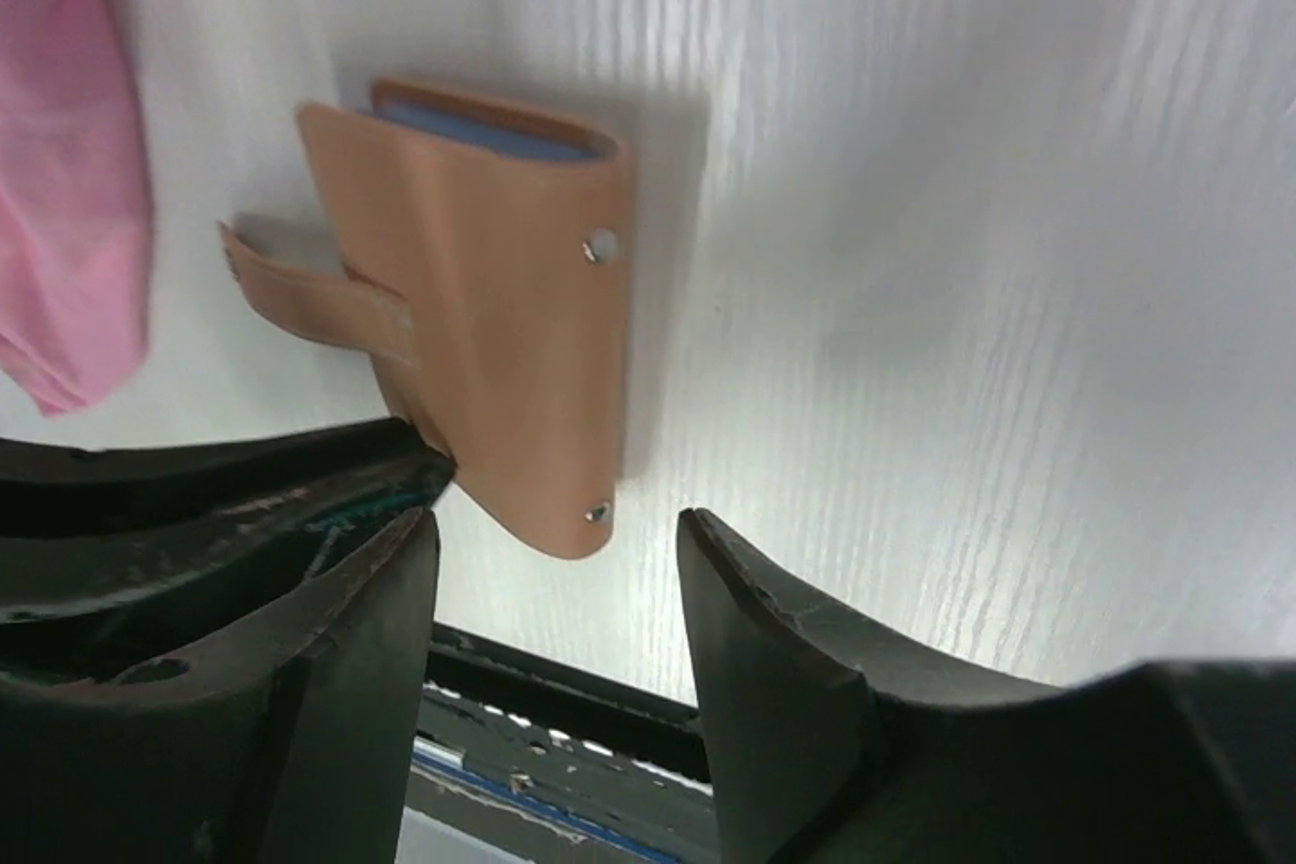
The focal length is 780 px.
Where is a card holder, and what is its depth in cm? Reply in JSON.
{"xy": [474, 188], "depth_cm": 14.6}
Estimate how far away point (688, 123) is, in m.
0.152
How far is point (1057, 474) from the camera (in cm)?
15.8
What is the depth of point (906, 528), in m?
0.182
